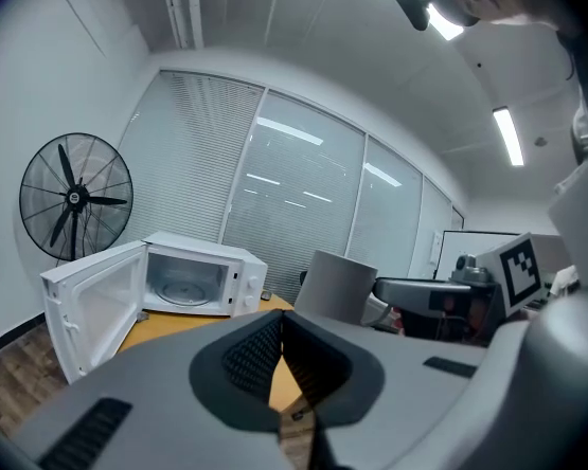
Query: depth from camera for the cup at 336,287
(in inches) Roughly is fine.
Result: ~6 inches
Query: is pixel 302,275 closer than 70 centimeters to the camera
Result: no
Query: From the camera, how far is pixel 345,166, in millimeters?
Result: ~1444 millimeters
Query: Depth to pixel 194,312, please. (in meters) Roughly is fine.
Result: ~0.48 meters
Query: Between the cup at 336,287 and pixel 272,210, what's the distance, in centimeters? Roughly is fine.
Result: ~112 centimeters
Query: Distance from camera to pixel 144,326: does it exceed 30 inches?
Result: no
